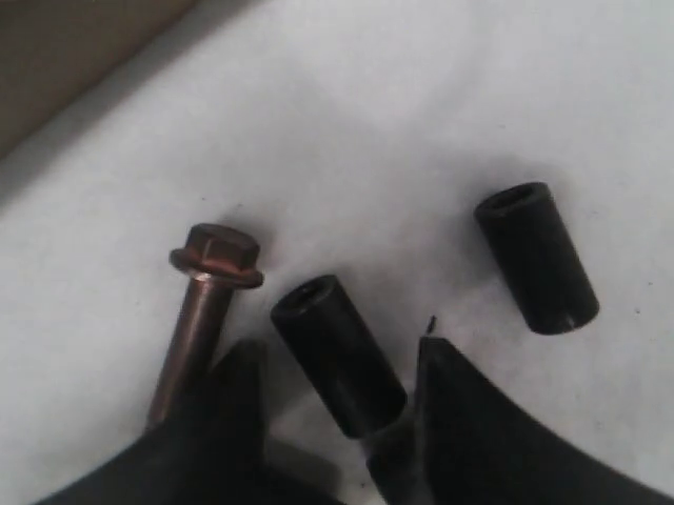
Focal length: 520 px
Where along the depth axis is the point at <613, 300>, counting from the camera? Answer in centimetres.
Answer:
Looks like 14.9 centimetres.
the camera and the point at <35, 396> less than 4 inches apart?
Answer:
No.
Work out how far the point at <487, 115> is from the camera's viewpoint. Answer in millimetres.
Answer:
Around 135 millimetres.
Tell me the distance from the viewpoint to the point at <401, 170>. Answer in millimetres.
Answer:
The camera is 133 millimetres from the point at <401, 170>.
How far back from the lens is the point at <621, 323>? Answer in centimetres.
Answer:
I'd say 15.0 centimetres.
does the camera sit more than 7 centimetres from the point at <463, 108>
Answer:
Yes.
